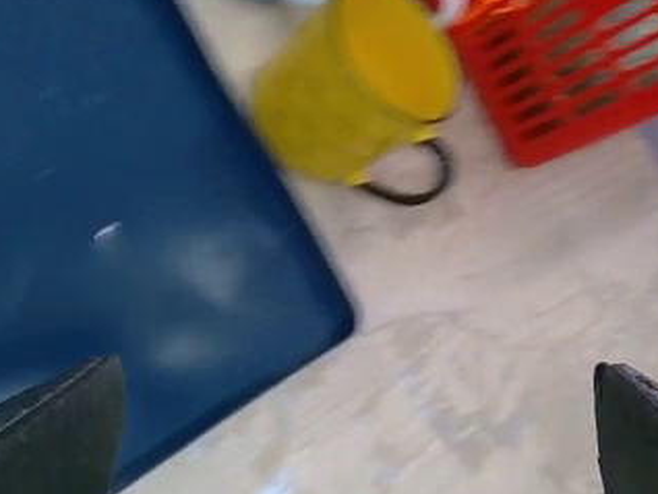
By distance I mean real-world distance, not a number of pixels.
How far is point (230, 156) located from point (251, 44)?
8.5 centimeters

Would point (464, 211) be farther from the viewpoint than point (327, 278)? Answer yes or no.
yes

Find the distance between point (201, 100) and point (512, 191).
25.9 centimeters

